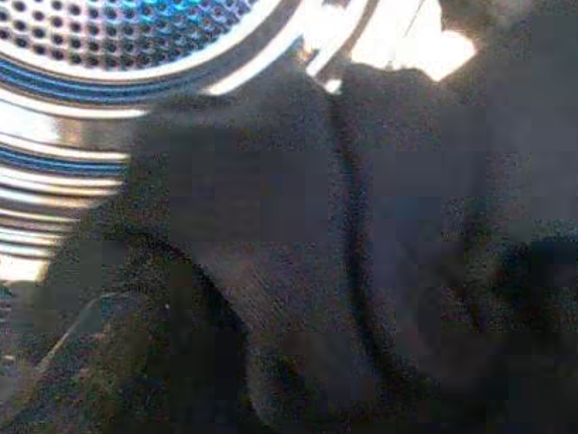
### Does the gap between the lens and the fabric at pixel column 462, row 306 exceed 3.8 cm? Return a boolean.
true

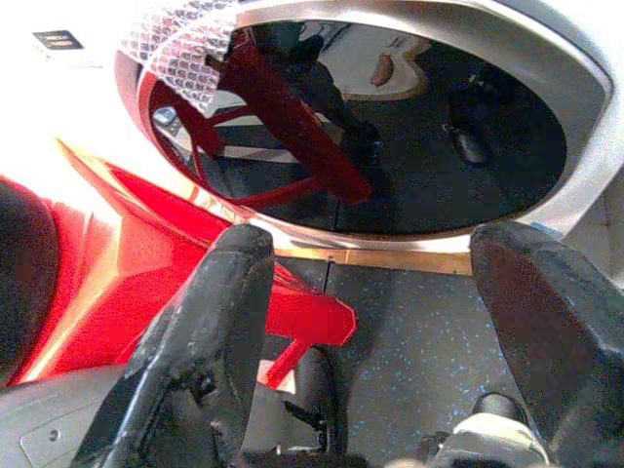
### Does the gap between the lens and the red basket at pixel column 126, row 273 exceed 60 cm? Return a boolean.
false

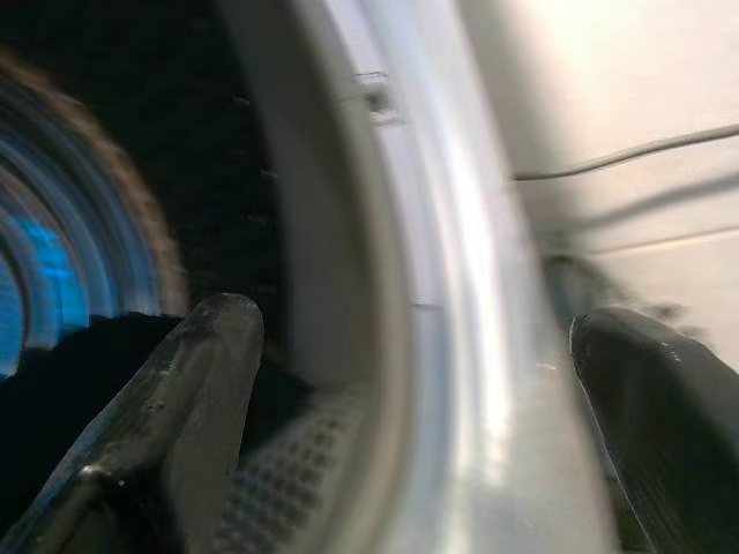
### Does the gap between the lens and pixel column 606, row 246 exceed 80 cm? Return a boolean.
false

